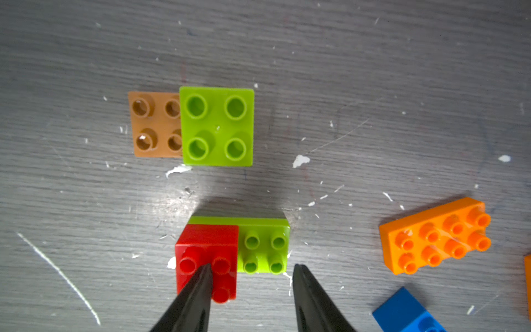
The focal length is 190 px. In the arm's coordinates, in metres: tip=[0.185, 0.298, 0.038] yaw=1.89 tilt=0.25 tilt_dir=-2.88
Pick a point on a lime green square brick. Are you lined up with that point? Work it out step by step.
Lime green square brick: at (216, 126)
Spot straight below the gripper: (259, 252)
Offset right in the image ≈ -0.019 m
Offset up in the image ≈ 0.068 m
Image right, in the arm's axes = (cos(yaw), sin(yaw)) = (cos(1.89), sin(1.89)) = (-0.314, 0.949)
Image up, in the arm's axes = (-sin(yaw), cos(yaw)) = (-0.949, -0.314)
Move = offset right × image right + offset up × image up = -0.019 × (-0.314, 0.949) + 0.068 × (-0.949, -0.314) = (-0.059, -0.039) m
Goal = tip + move = (0.185, 0.298) + (-0.059, -0.039) = (0.126, 0.259) m
Length of the move = √((-0.059)² + (-0.039)²) = 0.071 m
Lined up (within 0.02 m)? 0.071 ≥ 0.02, so no
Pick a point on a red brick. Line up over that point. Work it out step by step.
Red brick: at (207, 252)
Spot straight below the gripper: (259, 252)
Offset right in the image ≈ -0.026 m
Offset up in the image ≈ 0.011 m
Image right, in the arm's axes = (cos(yaw), sin(yaw)) = (cos(1.89), sin(1.89)) = (-0.314, 0.949)
Image up, in the arm's axes = (-sin(yaw), cos(yaw)) = (-0.949, -0.314)
Move = offset right × image right + offset up × image up = -0.026 × (-0.314, 0.949) + 0.011 × (-0.949, -0.314) = (-0.002, -0.028) m
Goal = tip + move = (0.185, 0.298) + (-0.002, -0.028) = (0.183, 0.270) m
Length of the move = √((-0.002)² + (-0.028)²) = 0.028 m
Lined up before moving (within 0.02 m)? 0.028 ≥ 0.02, so no
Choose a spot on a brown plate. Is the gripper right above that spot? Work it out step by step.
Brown plate: at (153, 124)
Spot straight below the gripper: (259, 252)
Offset right in the image ≈ -0.054 m
Offset up in the image ≈ 0.068 m
Image right, in the arm's axes = (cos(yaw), sin(yaw)) = (cos(1.89), sin(1.89)) = (-0.314, 0.949)
Image up, in the arm's axes = (-sin(yaw), cos(yaw)) = (-0.949, -0.314)
Move = offset right × image right + offset up × image up = -0.054 × (-0.314, 0.949) + 0.068 × (-0.949, -0.314) = (-0.048, -0.073) m
Goal = tip + move = (0.185, 0.298) + (-0.048, -0.073) = (0.137, 0.225) m
Length of the move = √((-0.048)² + (-0.073)²) = 0.087 m
Lined up (within 0.02 m)? 0.087 ≥ 0.02, so no
